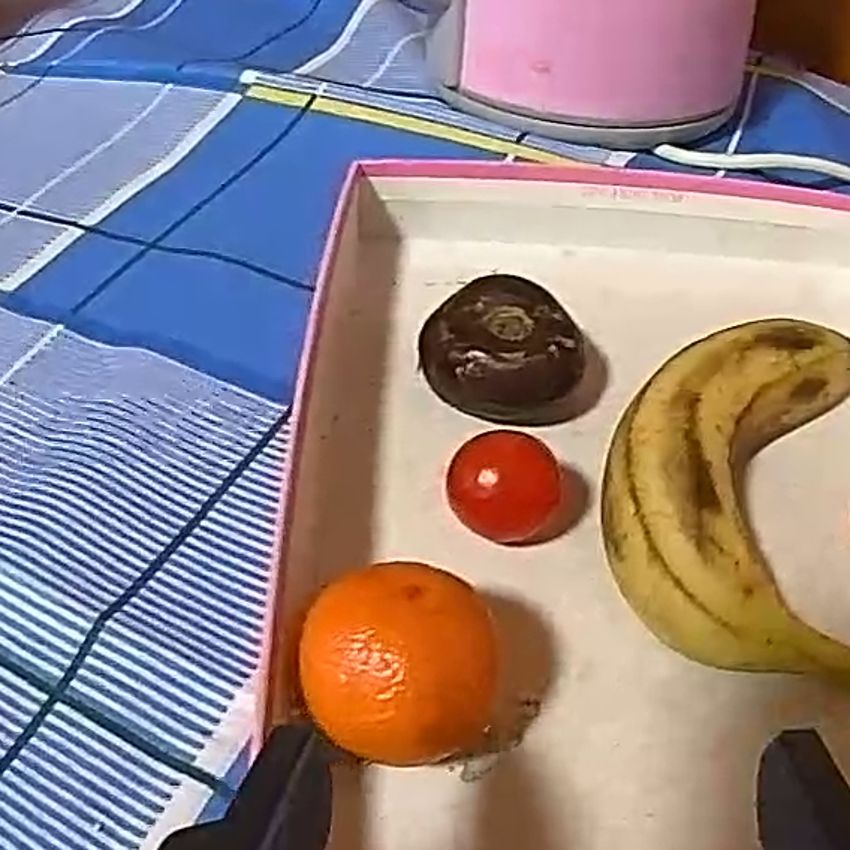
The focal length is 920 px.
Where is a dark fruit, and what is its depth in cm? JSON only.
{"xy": [502, 353], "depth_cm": 22.9}
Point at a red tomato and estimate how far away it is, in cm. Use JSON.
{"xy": [502, 475], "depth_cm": 20.3}
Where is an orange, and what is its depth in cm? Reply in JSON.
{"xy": [394, 644], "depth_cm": 15.5}
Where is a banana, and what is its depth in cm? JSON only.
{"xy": [684, 555], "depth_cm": 19.2}
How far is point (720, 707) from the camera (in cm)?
19.2
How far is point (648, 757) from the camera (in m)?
0.183
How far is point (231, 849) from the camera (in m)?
0.088
